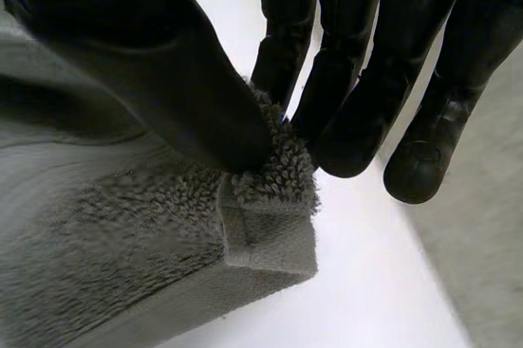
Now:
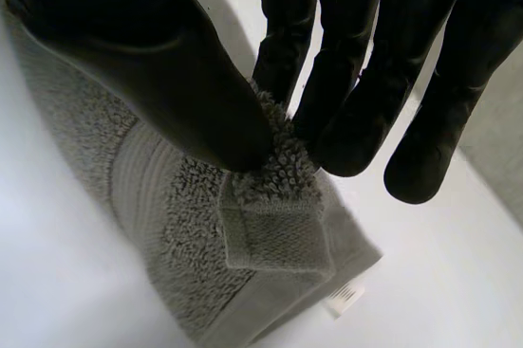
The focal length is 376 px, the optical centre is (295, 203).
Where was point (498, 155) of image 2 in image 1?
[463, 267]
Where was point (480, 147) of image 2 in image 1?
[446, 254]
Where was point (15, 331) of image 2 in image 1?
out of view
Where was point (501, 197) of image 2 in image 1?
[459, 312]
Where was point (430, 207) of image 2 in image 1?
[380, 330]
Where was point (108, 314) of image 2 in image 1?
out of view
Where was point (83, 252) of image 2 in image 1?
out of view
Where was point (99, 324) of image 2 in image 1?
out of view
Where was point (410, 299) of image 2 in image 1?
out of view
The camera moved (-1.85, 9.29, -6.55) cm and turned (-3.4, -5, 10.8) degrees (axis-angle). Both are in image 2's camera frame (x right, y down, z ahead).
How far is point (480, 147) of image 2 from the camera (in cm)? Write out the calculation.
Match in image 1: (446, 254)
Lens distortion: small
Without the rotation = (446, 254) rotated by (3.4, 5, -10.8) degrees = (490, 200)
Disparity in y = 200 - 147 = 53 px
Pixels from centre = 200 - 203 = -3 px
Depth = (focal length × move down - pixels from centre × move ahead) / disparity = (376 × 9.29 - (-3) × (-6.55)) / 53 = (3493.04 - 19.65) / 53 = 3473.39 / 53 = 65.5 cm
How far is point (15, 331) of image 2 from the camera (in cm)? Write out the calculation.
Match in image 1: out of view, so can't triangulate
Estimated depth ≈ 19.9 cm
